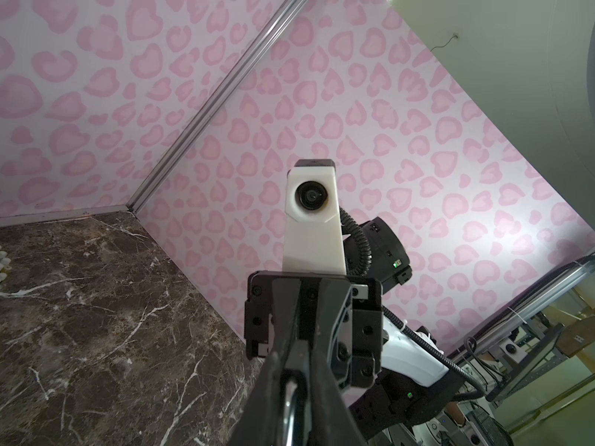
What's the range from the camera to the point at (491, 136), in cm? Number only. 69.8
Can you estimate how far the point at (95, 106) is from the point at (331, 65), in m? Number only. 0.579
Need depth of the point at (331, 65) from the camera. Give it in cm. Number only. 71.0
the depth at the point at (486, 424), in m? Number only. 0.738
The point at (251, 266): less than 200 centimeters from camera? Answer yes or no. yes
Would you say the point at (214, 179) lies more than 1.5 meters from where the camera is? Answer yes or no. no
